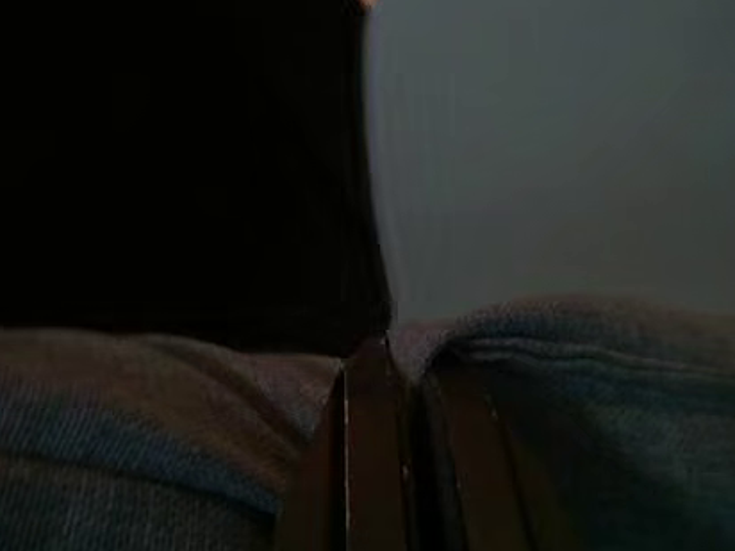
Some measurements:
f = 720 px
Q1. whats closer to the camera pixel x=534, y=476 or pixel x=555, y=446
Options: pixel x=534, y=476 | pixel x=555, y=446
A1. pixel x=534, y=476

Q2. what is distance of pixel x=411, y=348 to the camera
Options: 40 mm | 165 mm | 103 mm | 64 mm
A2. 103 mm

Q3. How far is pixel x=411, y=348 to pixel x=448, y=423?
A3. 18 mm

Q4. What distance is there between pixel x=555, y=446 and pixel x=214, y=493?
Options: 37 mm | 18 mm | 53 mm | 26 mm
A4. 53 mm

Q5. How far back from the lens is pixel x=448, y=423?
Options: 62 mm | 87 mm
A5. 87 mm

